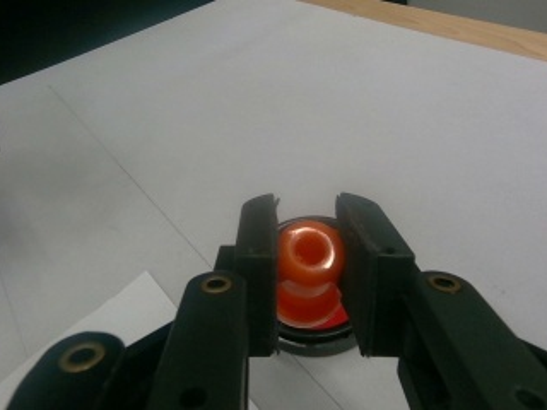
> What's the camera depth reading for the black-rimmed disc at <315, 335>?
The depth is 5.9 inches.
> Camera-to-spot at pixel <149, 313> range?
Maybe 7.2 inches.
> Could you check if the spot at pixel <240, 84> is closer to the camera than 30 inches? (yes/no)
Yes
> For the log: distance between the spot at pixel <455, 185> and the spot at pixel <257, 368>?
They're about 5.9 inches apart.
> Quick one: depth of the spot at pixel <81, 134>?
Approximately 12.0 inches.
